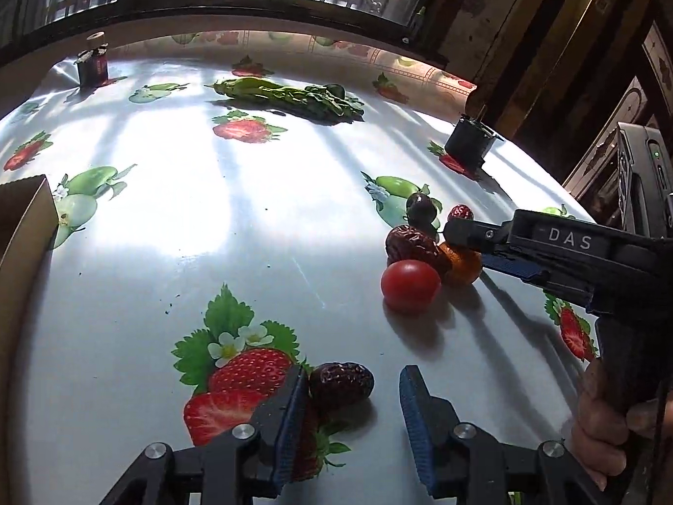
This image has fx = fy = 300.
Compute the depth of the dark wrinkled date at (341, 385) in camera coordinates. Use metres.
0.119 metres.

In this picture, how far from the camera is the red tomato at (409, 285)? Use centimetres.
15.7 centimetres.

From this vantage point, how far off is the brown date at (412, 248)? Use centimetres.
17.5 centimetres.

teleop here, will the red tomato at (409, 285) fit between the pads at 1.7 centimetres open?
No.

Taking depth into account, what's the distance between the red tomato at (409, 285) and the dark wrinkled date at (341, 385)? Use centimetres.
6.6 centimetres.

